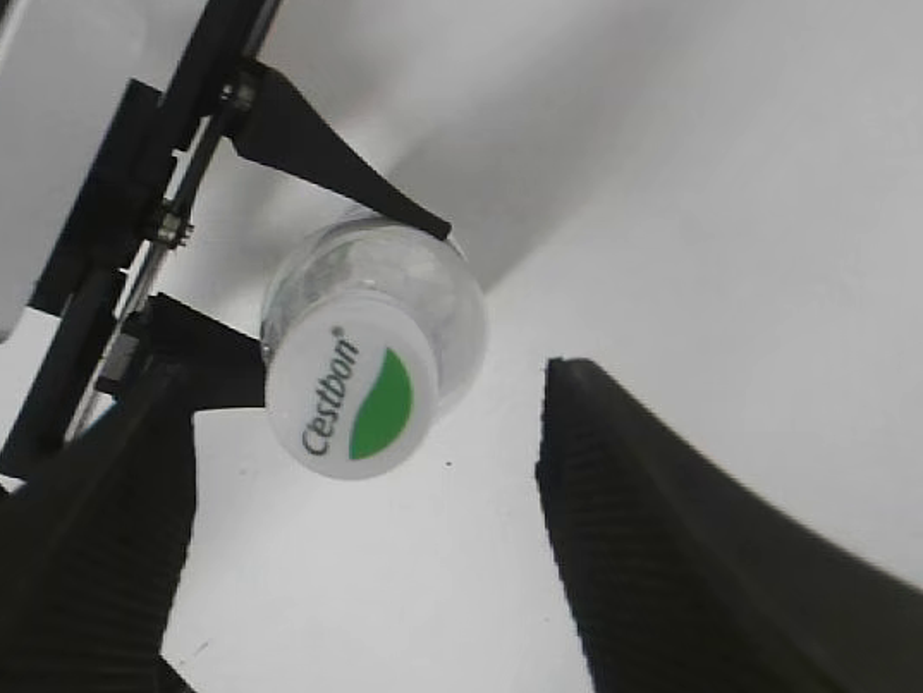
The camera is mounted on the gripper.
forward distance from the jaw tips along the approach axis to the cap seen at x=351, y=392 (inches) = 1.0
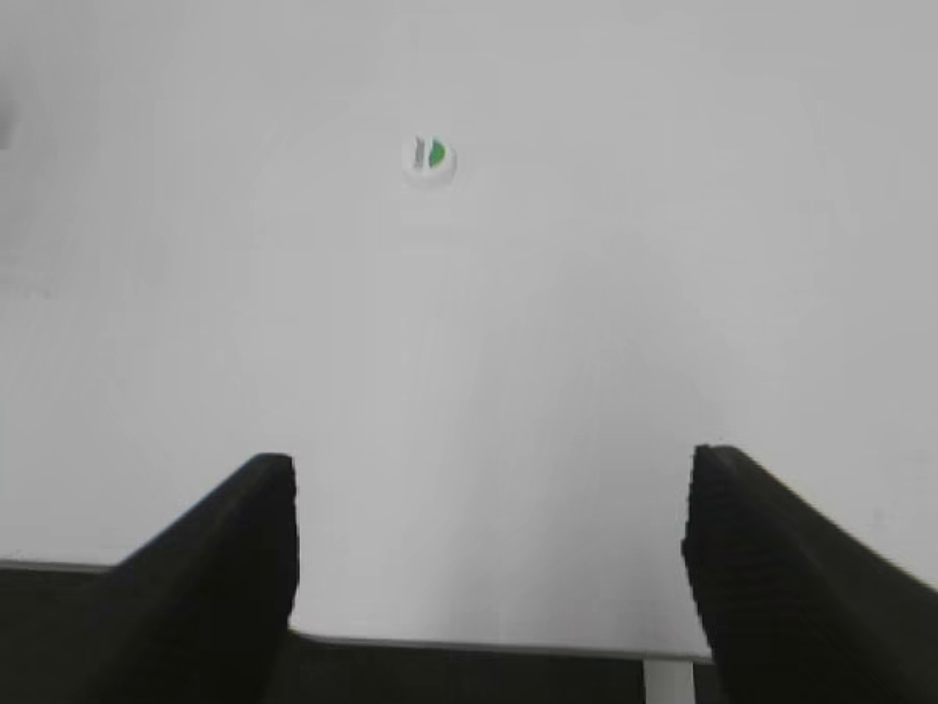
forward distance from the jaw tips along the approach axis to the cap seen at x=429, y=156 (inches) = 13.1
